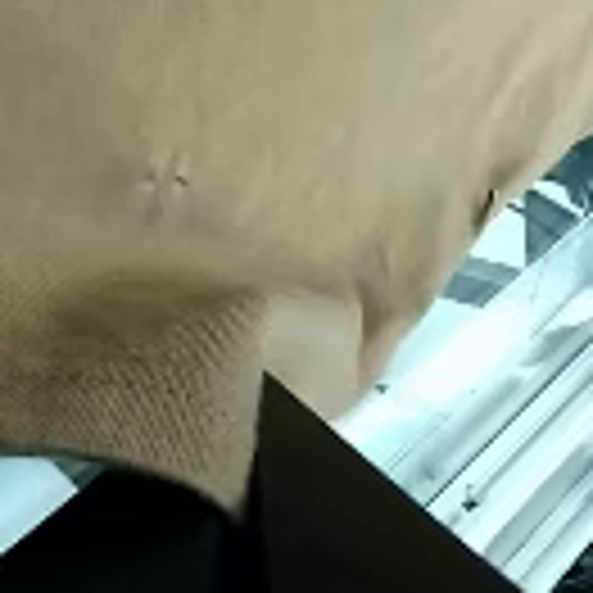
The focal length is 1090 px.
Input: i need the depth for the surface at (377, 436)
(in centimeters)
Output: The depth is 33.8 cm.
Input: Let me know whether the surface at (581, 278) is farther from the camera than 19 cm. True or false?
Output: True
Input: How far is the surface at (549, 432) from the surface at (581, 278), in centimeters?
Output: Looks like 6.8 cm.
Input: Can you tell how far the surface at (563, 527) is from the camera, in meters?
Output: About 0.564 m from the camera.
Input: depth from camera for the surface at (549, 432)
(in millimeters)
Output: Approximately 448 mm.
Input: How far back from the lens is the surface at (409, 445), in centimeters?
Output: 36.0 cm.
